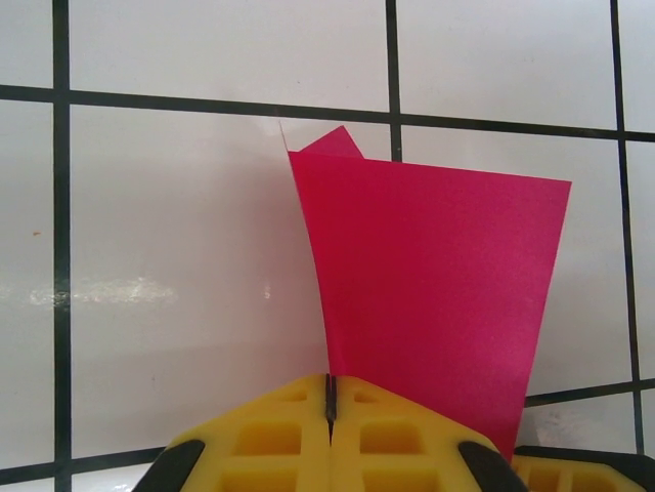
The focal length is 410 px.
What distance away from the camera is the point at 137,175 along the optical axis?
115 mm

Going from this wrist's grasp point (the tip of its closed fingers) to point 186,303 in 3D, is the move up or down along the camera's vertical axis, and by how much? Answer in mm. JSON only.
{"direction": "up", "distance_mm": 18}

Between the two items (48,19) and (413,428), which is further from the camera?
(48,19)

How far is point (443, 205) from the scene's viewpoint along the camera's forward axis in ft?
0.409

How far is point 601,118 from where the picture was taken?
160 millimetres

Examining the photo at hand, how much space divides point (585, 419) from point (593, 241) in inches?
2.67

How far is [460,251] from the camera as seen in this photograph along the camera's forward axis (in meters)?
0.126

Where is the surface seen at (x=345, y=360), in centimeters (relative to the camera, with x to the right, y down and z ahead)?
(0.6, 3.2, 11.8)

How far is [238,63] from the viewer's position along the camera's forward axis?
0.123 m

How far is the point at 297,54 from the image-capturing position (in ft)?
0.421

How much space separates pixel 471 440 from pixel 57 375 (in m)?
0.104

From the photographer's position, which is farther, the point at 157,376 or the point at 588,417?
the point at 588,417

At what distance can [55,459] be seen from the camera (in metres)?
0.106

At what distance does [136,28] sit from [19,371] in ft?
0.328

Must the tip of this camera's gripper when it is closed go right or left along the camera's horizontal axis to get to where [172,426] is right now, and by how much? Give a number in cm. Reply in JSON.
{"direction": "left", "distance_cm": 4.5}

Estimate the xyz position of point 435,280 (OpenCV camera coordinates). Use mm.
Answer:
(34, 10, 124)

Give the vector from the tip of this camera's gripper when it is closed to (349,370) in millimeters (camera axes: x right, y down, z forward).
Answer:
(6, 1, 24)

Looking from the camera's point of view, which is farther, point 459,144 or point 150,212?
point 459,144

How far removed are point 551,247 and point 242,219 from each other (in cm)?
10.0

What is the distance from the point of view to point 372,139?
134 mm

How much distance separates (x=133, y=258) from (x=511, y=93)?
5.57 inches

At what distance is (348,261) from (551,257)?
69mm

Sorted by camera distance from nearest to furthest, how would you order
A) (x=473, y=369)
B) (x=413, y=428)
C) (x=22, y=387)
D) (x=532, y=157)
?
1. (x=413, y=428)
2. (x=22, y=387)
3. (x=473, y=369)
4. (x=532, y=157)

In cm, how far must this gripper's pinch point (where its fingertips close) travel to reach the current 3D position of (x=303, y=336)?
3.3

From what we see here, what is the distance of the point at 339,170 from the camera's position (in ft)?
0.396

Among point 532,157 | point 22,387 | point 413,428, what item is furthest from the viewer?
point 532,157

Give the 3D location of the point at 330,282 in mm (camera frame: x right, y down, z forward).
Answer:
(1, 10, 120)
